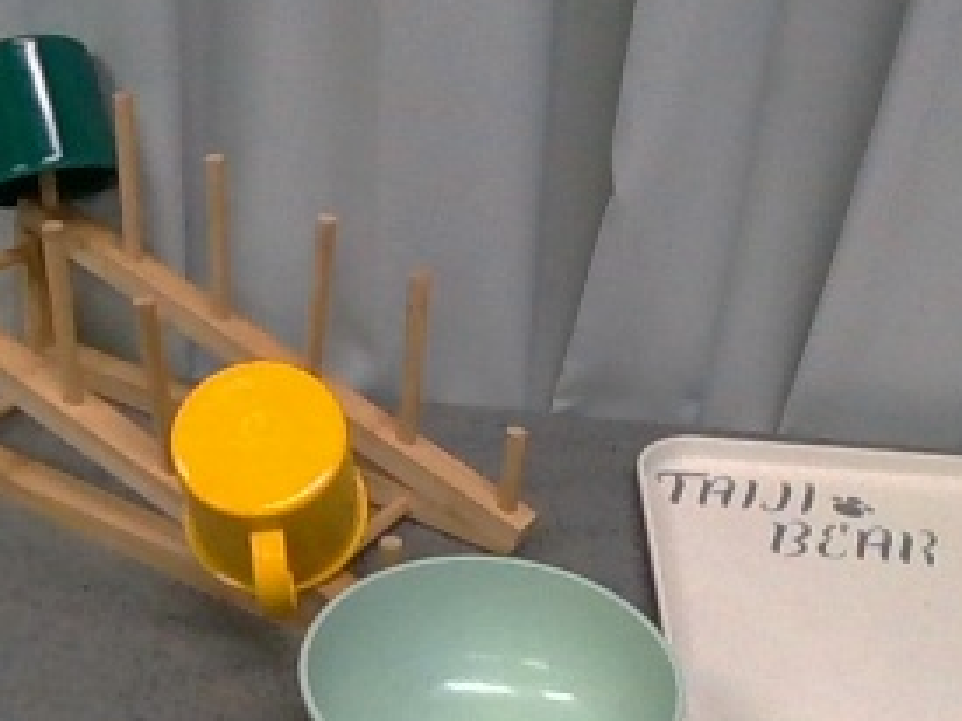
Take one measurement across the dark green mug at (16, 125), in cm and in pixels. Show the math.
True span: about 7.8 cm
Edge pixels: (8, 40), (24, 201)
Span in pixels = sqrt((24 - 8)^2 + (201 - 40)^2) = 162 px
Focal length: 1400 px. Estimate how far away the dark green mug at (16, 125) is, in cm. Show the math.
Distance from the camera = focal length * true span / span in pixels = 1400 * 7.8 / 162 = 67.4 cm
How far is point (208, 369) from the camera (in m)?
0.75
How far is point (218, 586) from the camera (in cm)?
61.1
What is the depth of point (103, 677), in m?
0.57
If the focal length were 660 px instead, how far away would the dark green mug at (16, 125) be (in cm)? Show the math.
Distance from the camera = focal length * true span / span in pixels = 660 * 7.8 / 162 = 31.8 cm
